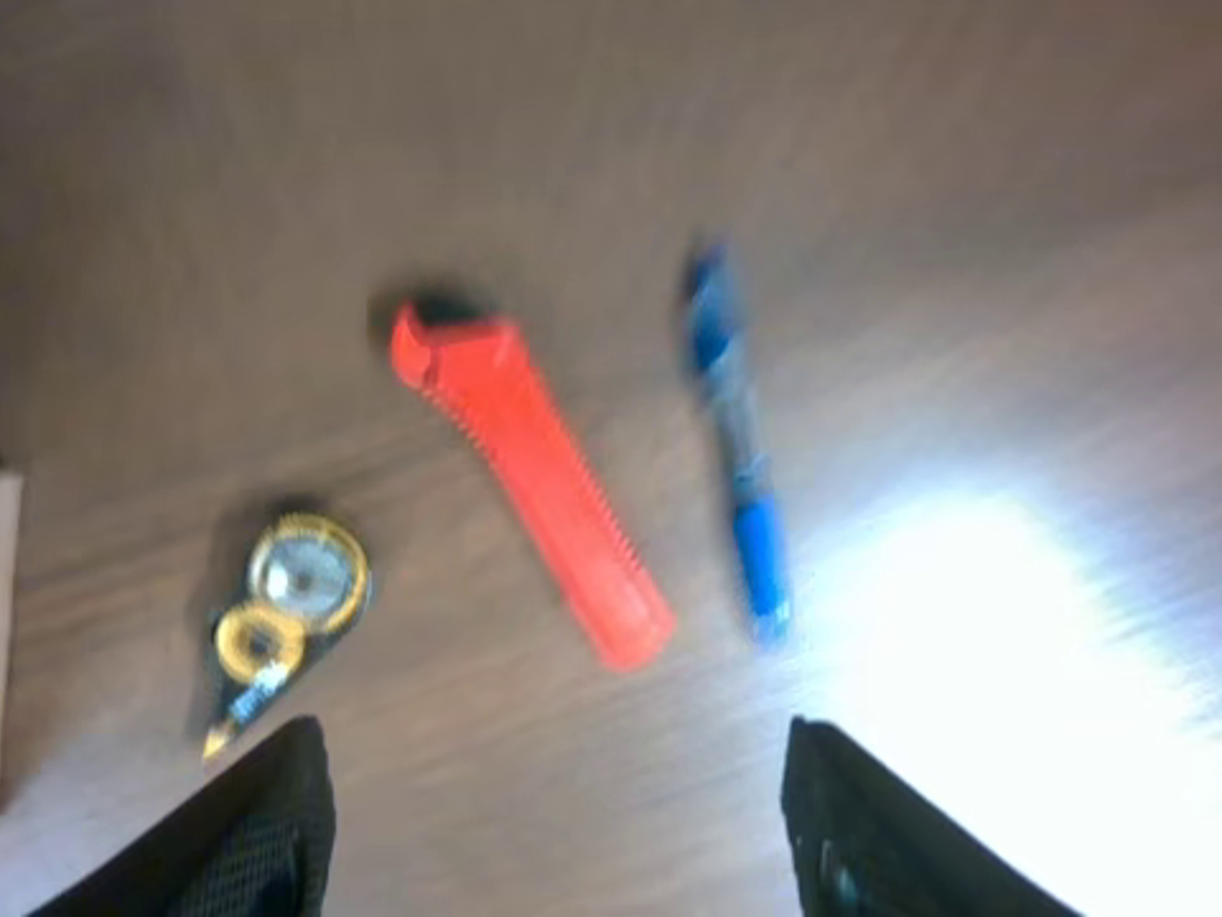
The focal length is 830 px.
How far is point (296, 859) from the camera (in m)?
0.083
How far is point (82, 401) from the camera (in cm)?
28.0
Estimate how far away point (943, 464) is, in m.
0.305
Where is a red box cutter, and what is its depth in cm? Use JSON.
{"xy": [459, 360], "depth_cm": 27.3}
